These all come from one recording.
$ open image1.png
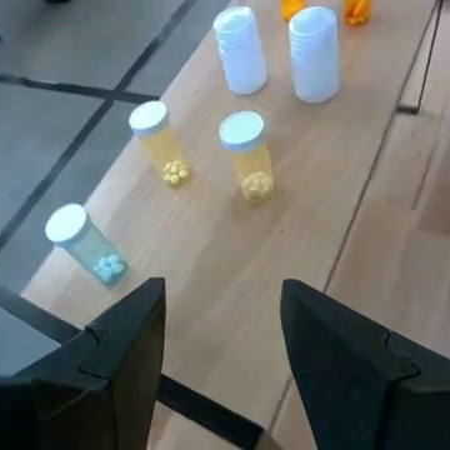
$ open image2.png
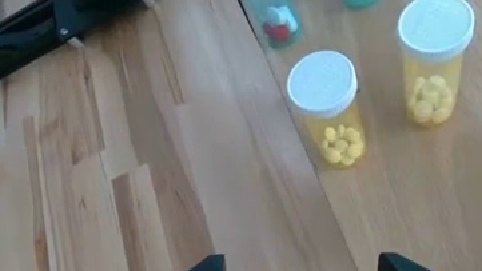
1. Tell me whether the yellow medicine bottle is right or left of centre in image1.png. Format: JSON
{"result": "left"}
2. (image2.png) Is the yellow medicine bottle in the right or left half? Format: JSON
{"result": "right"}
